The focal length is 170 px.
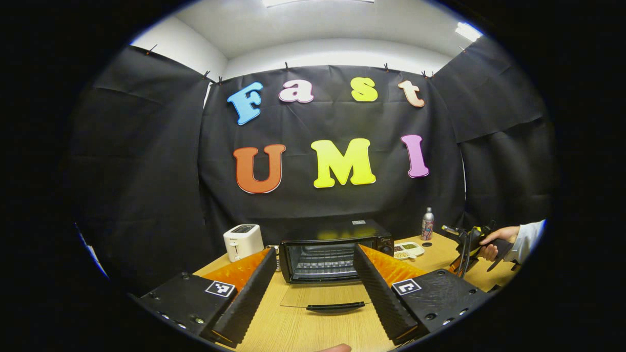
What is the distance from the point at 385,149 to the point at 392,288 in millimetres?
879

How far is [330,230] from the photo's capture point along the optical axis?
491 mm

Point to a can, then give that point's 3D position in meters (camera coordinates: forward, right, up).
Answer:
[428,223], at (0.569, 0.512, -0.238)

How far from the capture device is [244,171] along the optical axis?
0.841 metres

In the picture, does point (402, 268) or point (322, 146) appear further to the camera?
point (322, 146)

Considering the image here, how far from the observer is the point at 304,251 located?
1.914ft

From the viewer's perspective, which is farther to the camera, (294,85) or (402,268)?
(294,85)

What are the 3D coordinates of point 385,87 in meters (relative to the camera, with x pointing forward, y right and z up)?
(0.881, 0.489, 0.687)

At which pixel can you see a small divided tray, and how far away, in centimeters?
[408,249], 50.7 centimeters

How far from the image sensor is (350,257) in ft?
1.680

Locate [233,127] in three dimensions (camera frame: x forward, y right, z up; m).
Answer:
(0.879, -0.487, 0.336)

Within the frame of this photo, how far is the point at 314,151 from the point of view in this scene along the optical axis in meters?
0.853

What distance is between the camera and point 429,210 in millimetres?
595

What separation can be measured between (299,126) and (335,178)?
384 mm

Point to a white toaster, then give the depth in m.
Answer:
(243, 241), 0.536 m

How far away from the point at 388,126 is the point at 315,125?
0.421 m

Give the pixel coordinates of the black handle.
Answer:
[335,307]

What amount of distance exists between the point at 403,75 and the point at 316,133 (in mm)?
926

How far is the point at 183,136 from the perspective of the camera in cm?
67.7

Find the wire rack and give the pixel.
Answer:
(322, 263)

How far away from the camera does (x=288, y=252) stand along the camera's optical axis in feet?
1.346

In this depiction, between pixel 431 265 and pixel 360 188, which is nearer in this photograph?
pixel 431 265
